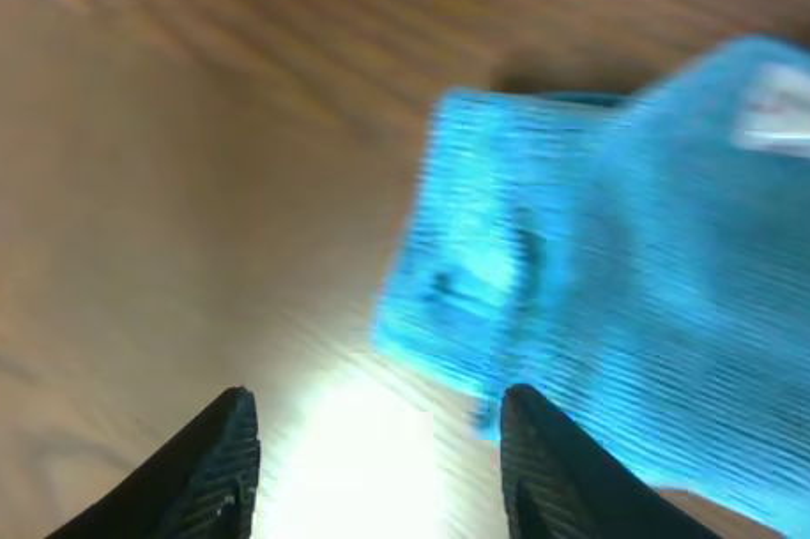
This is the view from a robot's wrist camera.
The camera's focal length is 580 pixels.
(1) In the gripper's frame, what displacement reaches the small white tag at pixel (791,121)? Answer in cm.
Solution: right 10.4 cm / up 3.4 cm / forward 6.8 cm
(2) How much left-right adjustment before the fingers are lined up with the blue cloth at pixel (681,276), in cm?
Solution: right 8.2 cm
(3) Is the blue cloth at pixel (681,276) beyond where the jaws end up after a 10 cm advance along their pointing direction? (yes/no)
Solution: no
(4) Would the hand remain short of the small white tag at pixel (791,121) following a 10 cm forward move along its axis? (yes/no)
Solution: no
